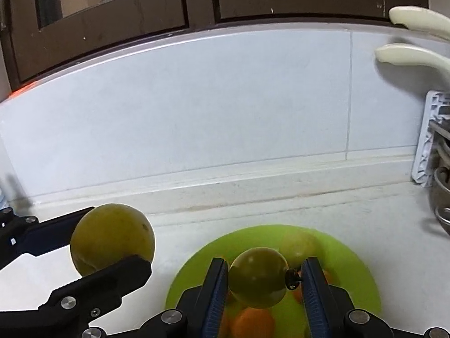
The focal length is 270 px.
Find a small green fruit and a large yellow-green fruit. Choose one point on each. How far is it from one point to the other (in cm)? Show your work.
Small green fruit: at (258, 277), depth ≈ 11.3 cm
Large yellow-green fruit: at (111, 239), depth ≈ 11.9 cm
Offset in the image plane ≈ 7.4 cm
Depth offset = 11.9 - 11.3 = 0.6 cm
Total distance = √(offset in the image plane² + depth offset²) = √(7.4² + 0.6²) = 7.4 cm
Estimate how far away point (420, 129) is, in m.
0.402
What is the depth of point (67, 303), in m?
0.081
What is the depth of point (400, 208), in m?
0.388
